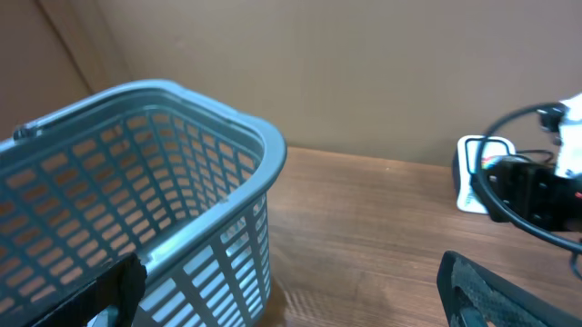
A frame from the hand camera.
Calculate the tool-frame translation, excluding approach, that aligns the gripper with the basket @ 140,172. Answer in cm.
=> left: 22.7 centimeters; down: 13.3 centimeters
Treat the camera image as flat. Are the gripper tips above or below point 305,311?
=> above
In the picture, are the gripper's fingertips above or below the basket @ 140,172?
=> below
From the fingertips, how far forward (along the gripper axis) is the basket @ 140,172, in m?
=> about 0.320 meters
